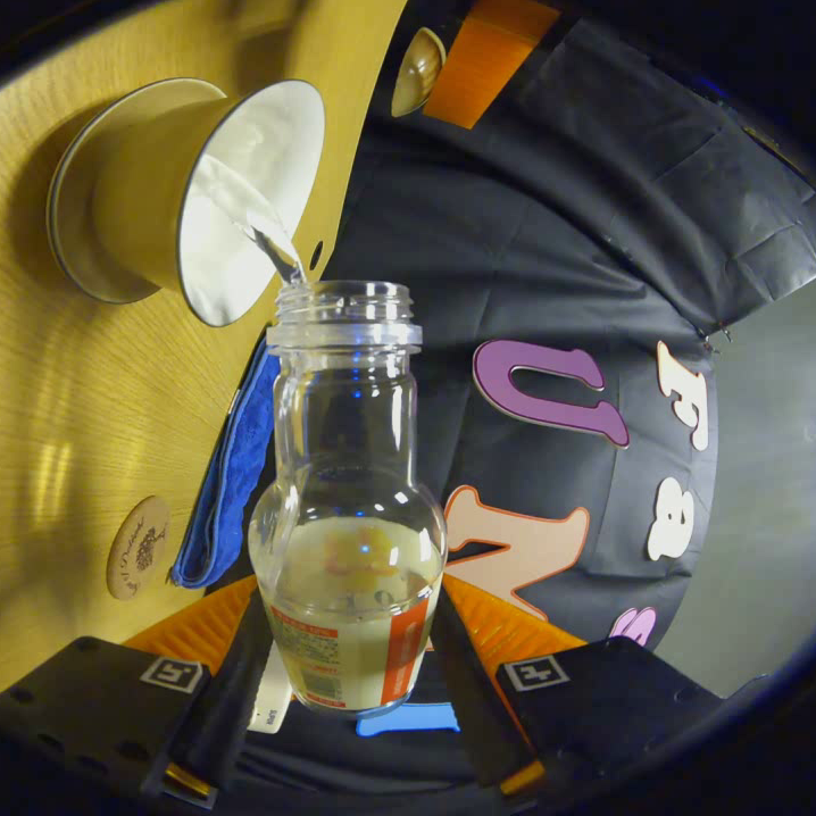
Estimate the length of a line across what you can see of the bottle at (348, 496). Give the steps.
Actual size ≈ 4.5 cm
Endpoints: (257, 506), (425, 489)
Size in the image = √((425 - 257)² + (506 - 489)²) = 169 px
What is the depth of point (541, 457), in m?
0.618
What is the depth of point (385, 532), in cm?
8.1
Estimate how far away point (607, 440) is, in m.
0.635
